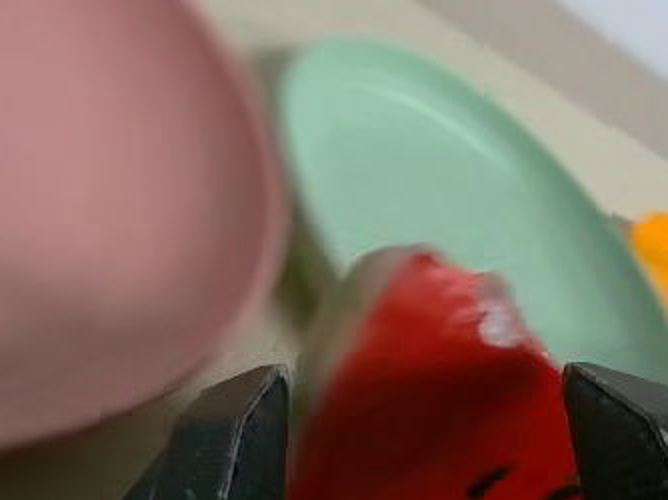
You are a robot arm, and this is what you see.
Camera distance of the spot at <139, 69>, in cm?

24.2

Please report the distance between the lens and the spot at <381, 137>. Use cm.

32.5

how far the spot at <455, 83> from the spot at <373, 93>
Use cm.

4.1

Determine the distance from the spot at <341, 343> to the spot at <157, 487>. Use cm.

5.0

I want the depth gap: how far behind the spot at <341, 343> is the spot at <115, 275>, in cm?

6.9

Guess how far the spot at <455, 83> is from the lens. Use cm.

35.4

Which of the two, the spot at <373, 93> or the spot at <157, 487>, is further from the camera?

spot at <373, 93>

